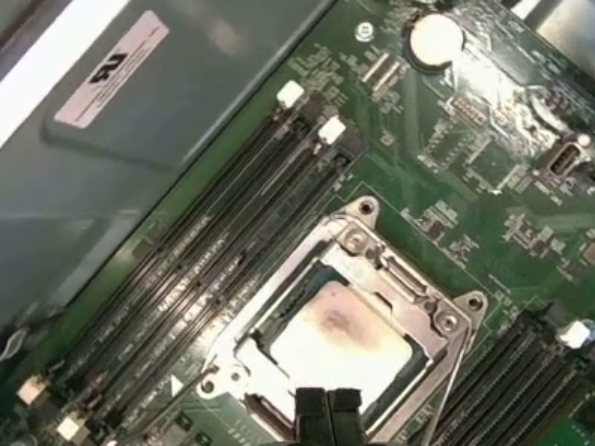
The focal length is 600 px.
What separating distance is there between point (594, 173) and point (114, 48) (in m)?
0.184

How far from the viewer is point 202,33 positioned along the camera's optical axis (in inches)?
5.96

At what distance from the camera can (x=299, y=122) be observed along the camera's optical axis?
0.220 m

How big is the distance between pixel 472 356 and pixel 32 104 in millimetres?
194

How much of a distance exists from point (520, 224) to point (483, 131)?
0.128 ft

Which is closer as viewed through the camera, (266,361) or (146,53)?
(146,53)

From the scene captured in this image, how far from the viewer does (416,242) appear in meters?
0.234

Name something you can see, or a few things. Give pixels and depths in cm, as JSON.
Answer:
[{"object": "cpu cover", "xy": [409, 278], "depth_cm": 22.8}]

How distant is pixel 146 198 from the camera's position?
0.224 m

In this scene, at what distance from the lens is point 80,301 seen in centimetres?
23.9

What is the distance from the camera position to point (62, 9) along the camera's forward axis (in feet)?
0.285

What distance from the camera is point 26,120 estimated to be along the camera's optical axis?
0.292ft

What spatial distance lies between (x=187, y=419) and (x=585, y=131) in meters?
0.192

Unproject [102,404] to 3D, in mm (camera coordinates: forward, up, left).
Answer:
(237, -71, 76)

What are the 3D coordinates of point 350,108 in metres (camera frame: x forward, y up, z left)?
(0.234, 0.045, -0.021)

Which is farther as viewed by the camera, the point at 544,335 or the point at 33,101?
the point at 544,335

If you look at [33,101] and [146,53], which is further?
[146,53]

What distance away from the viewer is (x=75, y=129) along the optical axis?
0.133 m
